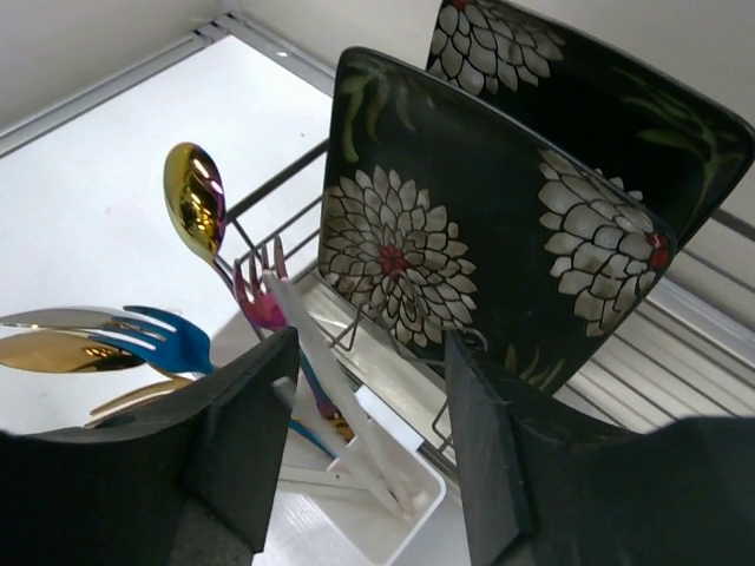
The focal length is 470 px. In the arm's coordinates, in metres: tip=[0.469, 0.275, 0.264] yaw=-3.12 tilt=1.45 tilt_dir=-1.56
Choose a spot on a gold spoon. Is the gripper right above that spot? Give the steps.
Gold spoon: at (43, 350)
Spot straight below the gripper: (373, 425)
Gap right in the picture ≈ -0.120 m
Gap up in the picture ≈ 0.004 m
Picture right, in the arm's axes = (cos(yaw), sin(yaw)) = (cos(-3.12), sin(-3.12)) = (-1.000, -0.022)
Picture up, in the arm's axes = (-sin(yaw), cos(yaw)) = (0.022, -1.000)
Move = gap right · picture right + gap up · picture up = -0.120 · (-1.000, -0.022) + 0.004 · (0.022, -1.000) = (0.120, -0.001) m
New position = tip + move = (0.469, 0.275) + (0.120, -0.001) = (0.589, 0.274) m
Length of the move = √(0.120² + (-0.001)²) = 0.120 m
Lined up (within 0.02 m)? 0.120 ≥ 0.02, so no
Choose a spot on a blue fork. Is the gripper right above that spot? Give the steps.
Blue fork: at (179, 350)
Spot straight below the gripper: (373, 425)
Gap right in the picture ≈ -0.083 m
Gap up in the picture ≈ 0.017 m
Picture right, in the arm's axes = (cos(yaw), sin(yaw)) = (cos(-3.12), sin(-3.12)) = (-1.000, -0.022)
Picture up, in the arm's axes = (-sin(yaw), cos(yaw)) = (0.022, -1.000)
Move = gap right · picture right + gap up · picture up = -0.083 · (-1.000, -0.022) + 0.017 · (0.022, -1.000) = (0.083, -0.015) m
New position = tip + move = (0.469, 0.275) + (0.083, -0.015) = (0.552, 0.260) m
Length of the move = √(0.083² + (-0.015)²) = 0.084 m
Lined up (within 0.02 m)? 0.084 ≥ 0.02, so no
